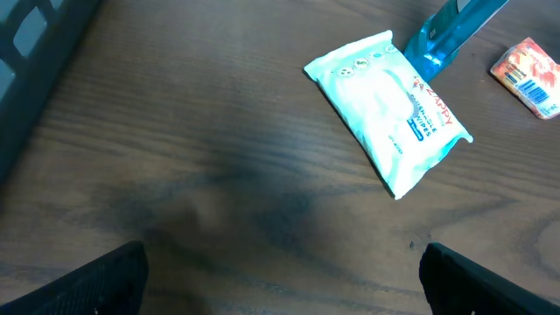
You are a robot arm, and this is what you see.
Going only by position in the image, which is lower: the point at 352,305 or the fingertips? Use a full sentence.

The point at 352,305 is lower in the image.

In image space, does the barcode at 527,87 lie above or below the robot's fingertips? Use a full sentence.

The barcode at 527,87 appears above the robot's fingertips in the camera image.

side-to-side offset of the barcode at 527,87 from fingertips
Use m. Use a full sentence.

Measured sideways from the fingers, the position of the barcode at 527,87 is 0.245 metres to the right.

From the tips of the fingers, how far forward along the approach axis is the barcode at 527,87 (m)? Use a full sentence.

In the pointing direction, the distance still to close between the jaws and the barcode at 527,87 is 0.213 metres.

